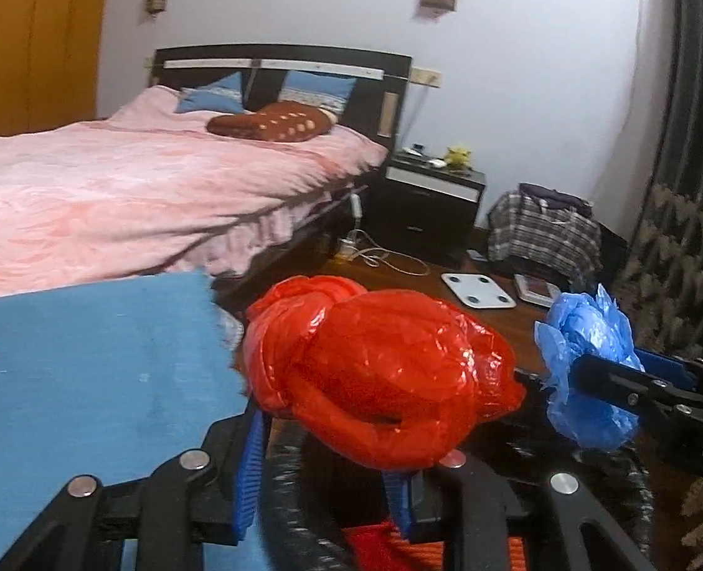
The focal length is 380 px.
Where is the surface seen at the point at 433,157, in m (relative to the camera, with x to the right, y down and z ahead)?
(0.468, -0.714, 2.022)

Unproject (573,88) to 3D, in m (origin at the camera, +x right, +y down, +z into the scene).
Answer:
(1.234, -1.065, 1.618)

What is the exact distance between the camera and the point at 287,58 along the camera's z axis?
2002mm

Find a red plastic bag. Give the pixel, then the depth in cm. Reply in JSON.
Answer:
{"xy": [378, 369], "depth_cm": 7.7}

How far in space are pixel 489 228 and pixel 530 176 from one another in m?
0.387

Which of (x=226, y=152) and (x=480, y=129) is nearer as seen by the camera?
(x=226, y=152)

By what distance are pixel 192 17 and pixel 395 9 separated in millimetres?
1473

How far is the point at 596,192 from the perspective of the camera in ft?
5.850

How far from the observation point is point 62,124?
2.369m

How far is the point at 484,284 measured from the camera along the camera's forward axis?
5.758 ft

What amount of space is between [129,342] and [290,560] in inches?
10.97

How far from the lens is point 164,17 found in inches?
83.55

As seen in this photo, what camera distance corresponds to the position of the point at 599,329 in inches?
6.56

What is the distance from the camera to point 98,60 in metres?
2.416

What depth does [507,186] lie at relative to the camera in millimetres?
1958

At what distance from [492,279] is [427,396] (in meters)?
1.878

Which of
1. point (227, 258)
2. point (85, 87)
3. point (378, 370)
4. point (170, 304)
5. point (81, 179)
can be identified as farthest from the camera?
point (85, 87)

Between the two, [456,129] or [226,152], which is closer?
[226,152]

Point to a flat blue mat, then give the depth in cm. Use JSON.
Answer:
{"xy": [84, 350], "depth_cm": 31.8}
